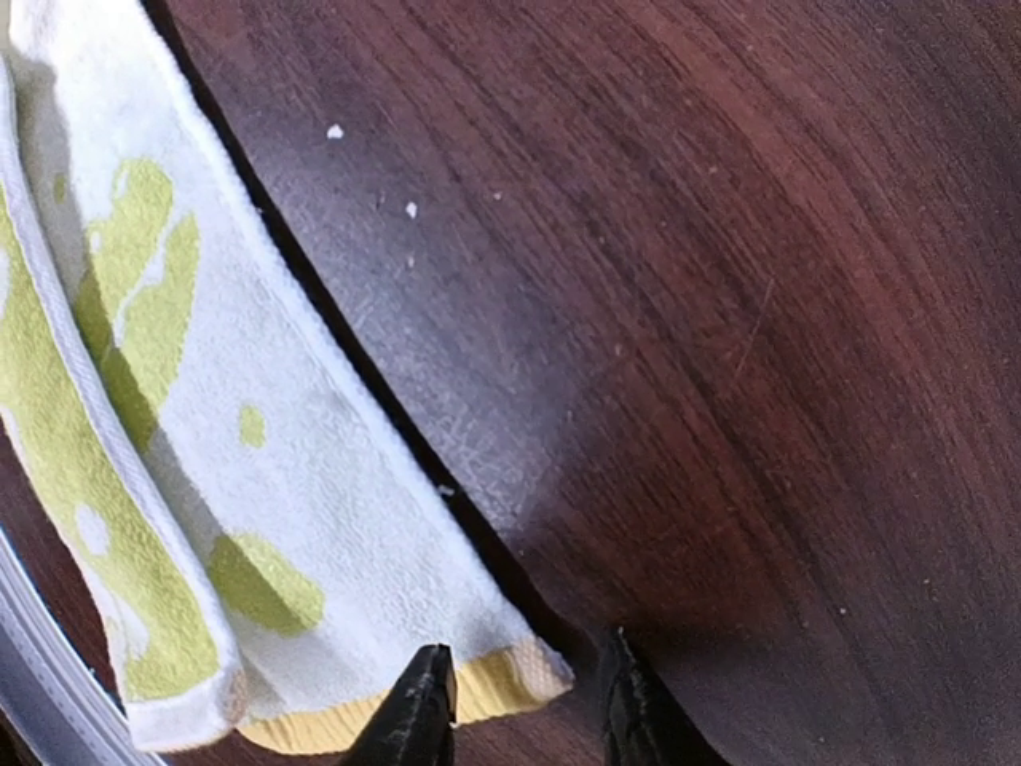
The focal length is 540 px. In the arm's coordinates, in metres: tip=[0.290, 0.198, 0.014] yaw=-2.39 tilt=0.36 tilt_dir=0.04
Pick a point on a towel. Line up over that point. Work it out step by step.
Towel: at (267, 549)
Going straight down, the gripper lands at: (532, 657)
Error right in the picture ≈ -0.063 m
Error up in the picture ≈ 0.013 m
Picture right, in the arm's axes = (cos(yaw), sin(yaw)) = (cos(-2.39), sin(-2.39)) = (-0.731, -0.683)
Picture up, in the arm's axes = (-sin(yaw), cos(yaw)) = (0.683, -0.731)
Move = error right · picture right + error up · picture up = -0.063 · (-0.731, -0.683) + 0.013 · (0.683, -0.731) = (0.055, 0.034) m
New position = tip + move = (0.290, 0.198) + (0.055, 0.034) = (0.345, 0.232) m
Length of the move = √(0.055² + 0.034²) = 0.065 m
Lined up to begin with (within 0.02 m)? 0.065 ≥ 0.02, so no
